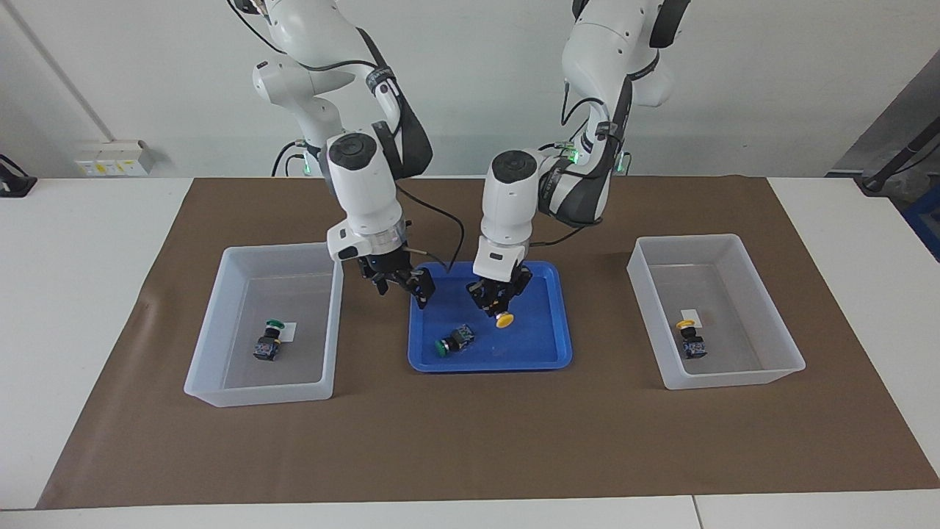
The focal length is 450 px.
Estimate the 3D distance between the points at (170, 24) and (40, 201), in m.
0.72
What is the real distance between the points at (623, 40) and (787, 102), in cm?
154.9
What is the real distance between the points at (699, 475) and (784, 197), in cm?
83.0
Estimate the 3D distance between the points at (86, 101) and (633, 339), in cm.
207.6
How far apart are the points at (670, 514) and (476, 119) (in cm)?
152.1
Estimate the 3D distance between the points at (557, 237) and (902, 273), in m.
0.84
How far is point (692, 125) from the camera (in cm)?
191.8
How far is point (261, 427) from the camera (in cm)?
84.3
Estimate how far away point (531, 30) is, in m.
1.55
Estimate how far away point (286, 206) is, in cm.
117.1
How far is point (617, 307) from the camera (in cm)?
101.3
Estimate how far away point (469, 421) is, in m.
0.86
